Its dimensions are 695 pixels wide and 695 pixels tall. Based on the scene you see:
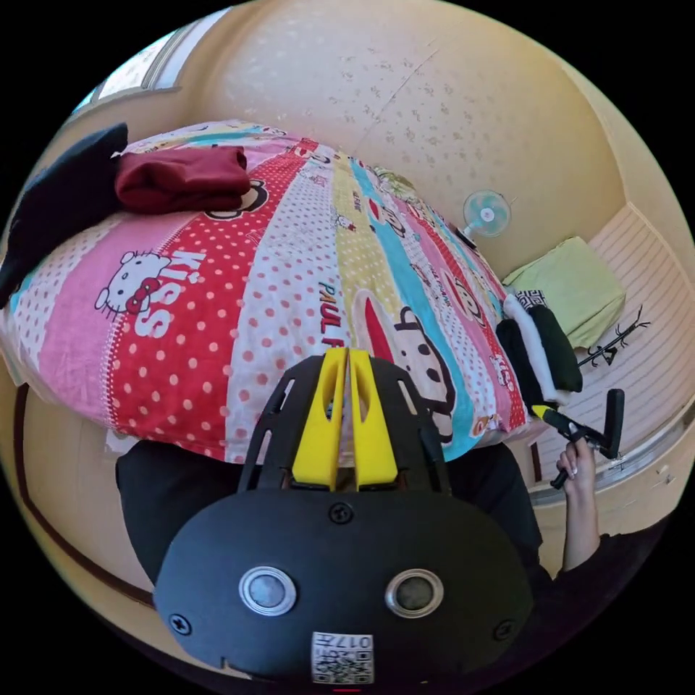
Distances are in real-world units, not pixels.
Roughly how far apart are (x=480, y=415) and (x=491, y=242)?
2054mm

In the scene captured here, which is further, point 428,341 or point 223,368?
point 428,341

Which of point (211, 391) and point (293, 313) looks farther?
point (293, 313)

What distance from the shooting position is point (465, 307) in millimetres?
506

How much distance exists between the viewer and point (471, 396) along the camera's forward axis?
0.287 m

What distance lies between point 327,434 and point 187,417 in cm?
12.8

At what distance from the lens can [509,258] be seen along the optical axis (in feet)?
5.388

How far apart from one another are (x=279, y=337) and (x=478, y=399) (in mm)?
315

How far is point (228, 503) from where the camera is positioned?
4.4 cm

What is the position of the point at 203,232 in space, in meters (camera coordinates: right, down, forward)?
(-0.183, -0.148, 0.186)

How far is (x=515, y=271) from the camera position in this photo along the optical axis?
1719 millimetres

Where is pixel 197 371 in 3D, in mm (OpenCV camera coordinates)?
(-118, 14, 129)

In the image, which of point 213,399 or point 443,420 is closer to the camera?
point 213,399

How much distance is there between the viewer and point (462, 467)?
393 millimetres

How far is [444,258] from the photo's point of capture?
0.655 metres

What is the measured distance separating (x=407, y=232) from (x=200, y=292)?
0.654m

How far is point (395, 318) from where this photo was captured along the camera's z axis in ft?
0.909

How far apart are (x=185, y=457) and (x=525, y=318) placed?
2.639 ft

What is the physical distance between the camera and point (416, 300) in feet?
1.153

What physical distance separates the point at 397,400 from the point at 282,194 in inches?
17.25

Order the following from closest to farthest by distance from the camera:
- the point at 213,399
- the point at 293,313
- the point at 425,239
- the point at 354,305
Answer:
the point at 213,399, the point at 293,313, the point at 354,305, the point at 425,239

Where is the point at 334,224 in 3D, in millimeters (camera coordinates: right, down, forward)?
(-33, -248, 347)

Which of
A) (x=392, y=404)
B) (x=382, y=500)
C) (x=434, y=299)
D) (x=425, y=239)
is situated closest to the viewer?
(x=382, y=500)
